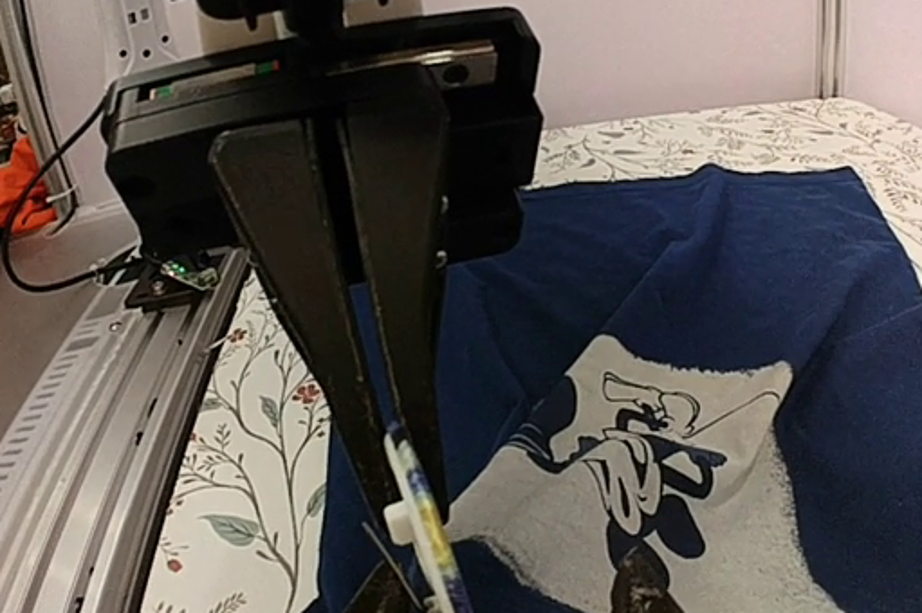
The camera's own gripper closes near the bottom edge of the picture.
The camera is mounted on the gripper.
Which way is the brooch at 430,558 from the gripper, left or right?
left
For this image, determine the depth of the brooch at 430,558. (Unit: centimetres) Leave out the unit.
7.8
